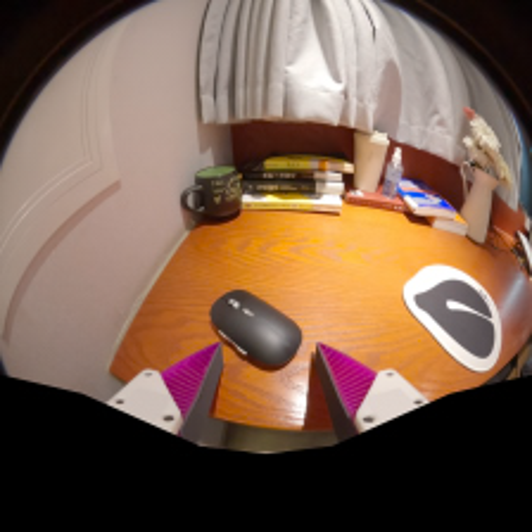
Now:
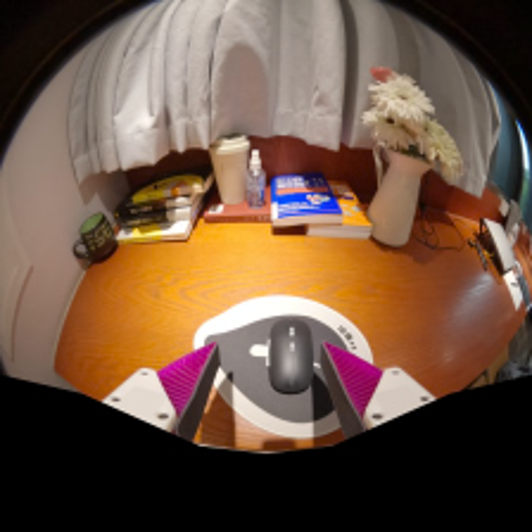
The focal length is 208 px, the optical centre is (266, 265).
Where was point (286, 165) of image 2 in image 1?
hidden
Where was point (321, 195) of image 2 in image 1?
[434, 196]
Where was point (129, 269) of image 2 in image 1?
[276, 232]
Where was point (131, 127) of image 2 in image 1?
[313, 82]
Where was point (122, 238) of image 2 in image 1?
[249, 201]
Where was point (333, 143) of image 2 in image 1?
[449, 156]
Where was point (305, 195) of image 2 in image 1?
[423, 194]
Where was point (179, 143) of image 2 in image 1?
[351, 118]
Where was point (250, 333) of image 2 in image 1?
[440, 292]
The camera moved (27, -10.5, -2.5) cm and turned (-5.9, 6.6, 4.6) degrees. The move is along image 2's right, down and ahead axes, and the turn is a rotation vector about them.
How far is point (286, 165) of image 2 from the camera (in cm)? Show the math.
Same point in image 1: hidden, so can't triangulate
Depth by eye ≈ 53.0 cm
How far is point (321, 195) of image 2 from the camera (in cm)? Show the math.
Same point in image 1: (434, 196)
Lens distortion: too large to triangulate
Depth by eye ≈ 45.0 cm
